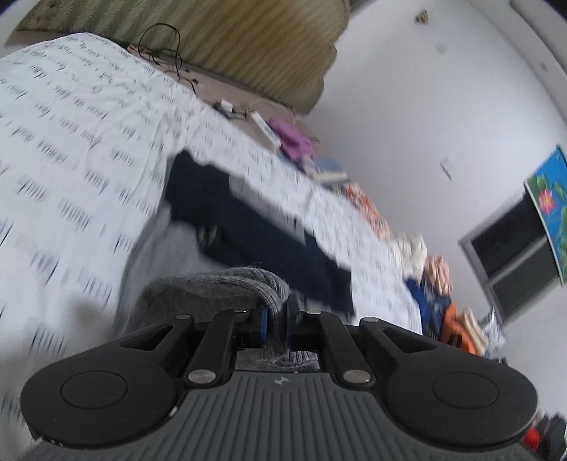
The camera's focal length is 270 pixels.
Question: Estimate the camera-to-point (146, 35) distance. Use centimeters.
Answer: 58.5 centimeters

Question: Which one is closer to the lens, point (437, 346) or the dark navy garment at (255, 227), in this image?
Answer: point (437, 346)

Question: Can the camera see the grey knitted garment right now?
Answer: yep

